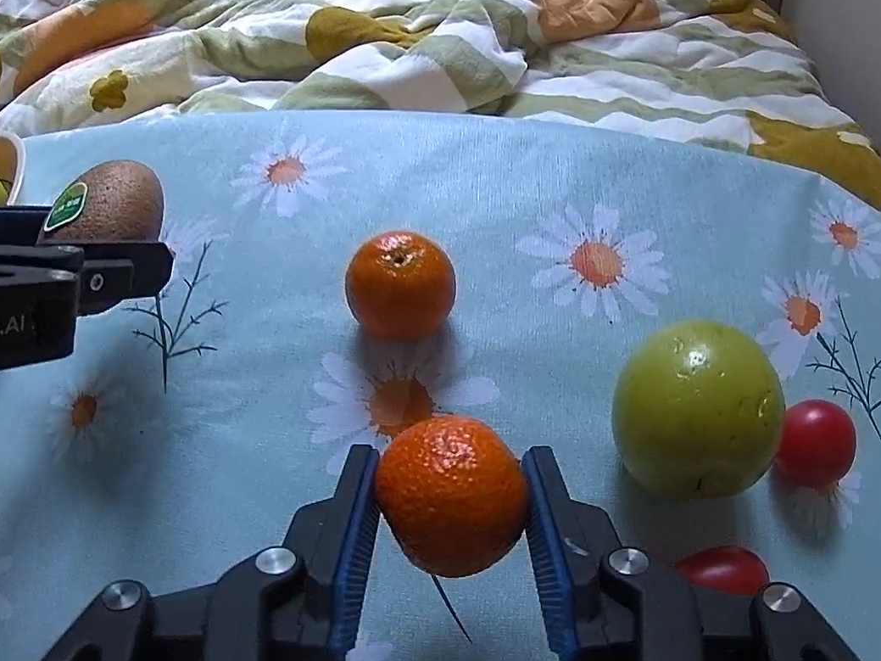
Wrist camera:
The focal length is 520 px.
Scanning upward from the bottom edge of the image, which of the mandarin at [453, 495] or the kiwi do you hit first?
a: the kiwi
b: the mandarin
b
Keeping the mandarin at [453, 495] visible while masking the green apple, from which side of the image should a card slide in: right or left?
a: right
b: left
a
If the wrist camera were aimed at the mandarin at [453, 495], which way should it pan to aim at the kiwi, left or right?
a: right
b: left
b
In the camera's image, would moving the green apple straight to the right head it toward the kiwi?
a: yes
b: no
b
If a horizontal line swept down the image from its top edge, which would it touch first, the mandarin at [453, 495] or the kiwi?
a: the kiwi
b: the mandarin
a
